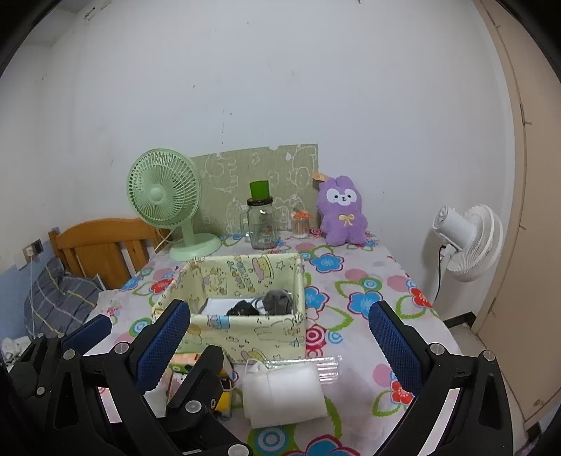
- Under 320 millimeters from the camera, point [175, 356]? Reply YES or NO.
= YES
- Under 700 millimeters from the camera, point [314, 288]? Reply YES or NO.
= YES
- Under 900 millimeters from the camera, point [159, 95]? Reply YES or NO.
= YES
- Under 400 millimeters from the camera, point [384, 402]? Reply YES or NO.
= YES
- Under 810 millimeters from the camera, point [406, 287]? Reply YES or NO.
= YES
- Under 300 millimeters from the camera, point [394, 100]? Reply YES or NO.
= NO
